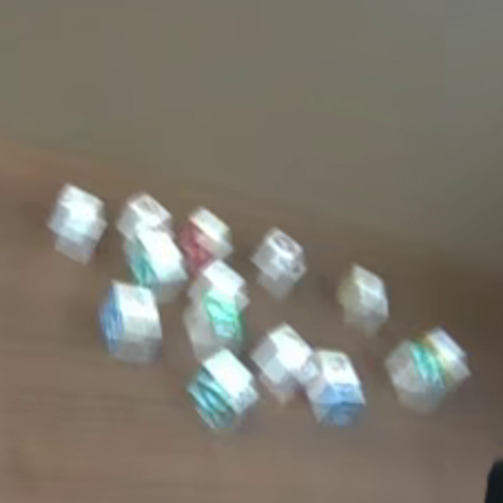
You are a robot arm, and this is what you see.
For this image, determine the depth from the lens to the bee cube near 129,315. 0.508m.
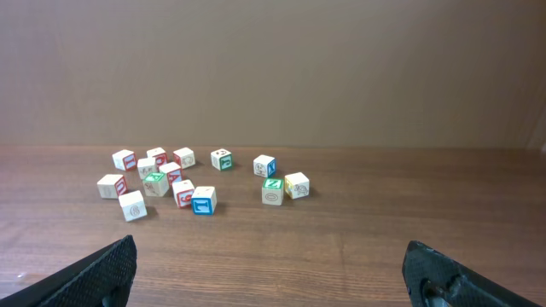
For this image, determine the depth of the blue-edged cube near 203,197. 0.409m.
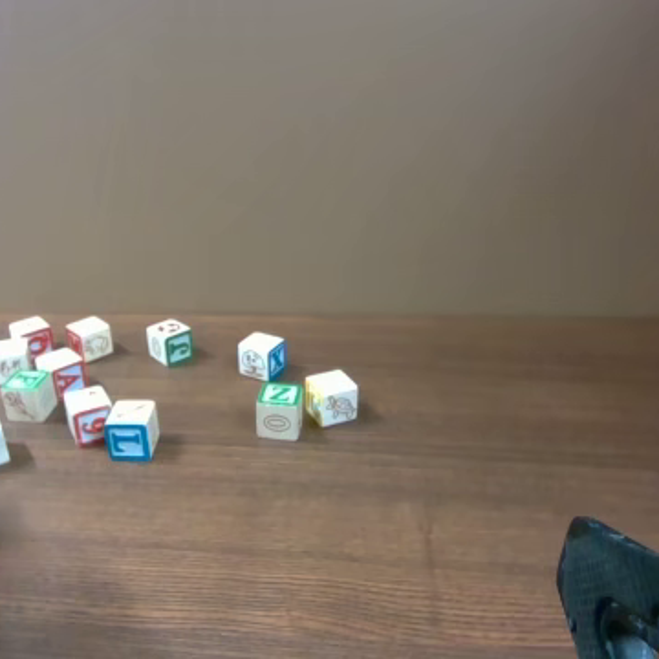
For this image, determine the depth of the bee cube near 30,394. 0.454m.
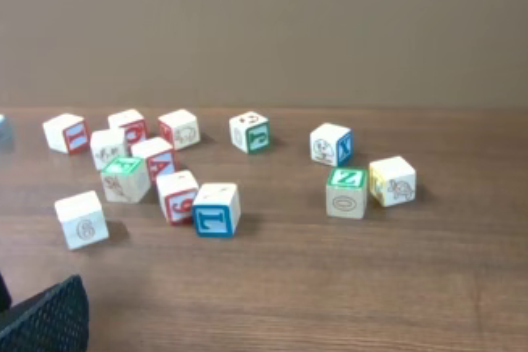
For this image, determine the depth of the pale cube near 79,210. 0.401m.
